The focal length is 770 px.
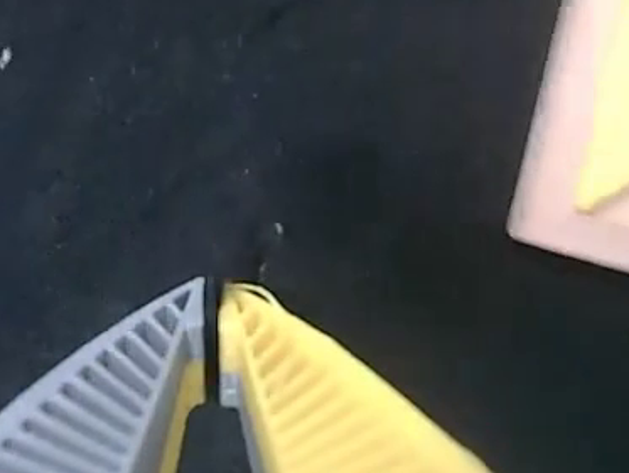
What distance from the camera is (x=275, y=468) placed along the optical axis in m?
0.092

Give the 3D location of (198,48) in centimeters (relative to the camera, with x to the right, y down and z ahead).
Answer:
(-2.6, -4.1, 16.5)

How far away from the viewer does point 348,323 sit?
0.570 feet

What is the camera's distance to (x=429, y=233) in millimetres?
174

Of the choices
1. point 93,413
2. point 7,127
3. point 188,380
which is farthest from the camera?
point 7,127

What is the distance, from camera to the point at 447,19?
0.561ft

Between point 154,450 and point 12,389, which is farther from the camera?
point 12,389

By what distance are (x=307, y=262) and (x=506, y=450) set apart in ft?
0.202

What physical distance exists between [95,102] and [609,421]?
0.444 ft

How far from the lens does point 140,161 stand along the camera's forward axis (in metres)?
0.166

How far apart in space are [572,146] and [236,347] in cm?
9.5

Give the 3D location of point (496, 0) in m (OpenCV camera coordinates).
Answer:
(0.040, -0.052, 0.172)

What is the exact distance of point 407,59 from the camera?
17.1cm

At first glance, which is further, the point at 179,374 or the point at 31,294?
the point at 31,294

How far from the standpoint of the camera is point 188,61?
16.5 cm

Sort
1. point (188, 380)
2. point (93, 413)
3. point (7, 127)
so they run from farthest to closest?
point (7, 127) > point (188, 380) > point (93, 413)

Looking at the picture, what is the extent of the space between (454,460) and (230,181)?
0.091 m

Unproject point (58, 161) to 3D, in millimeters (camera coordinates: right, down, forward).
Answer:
(-56, -16, 164)

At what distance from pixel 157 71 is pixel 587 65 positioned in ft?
0.311

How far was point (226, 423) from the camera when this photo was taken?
0.564 ft

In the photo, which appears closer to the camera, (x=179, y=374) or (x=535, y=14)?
(x=179, y=374)

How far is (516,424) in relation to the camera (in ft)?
0.592

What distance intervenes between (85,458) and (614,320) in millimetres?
131
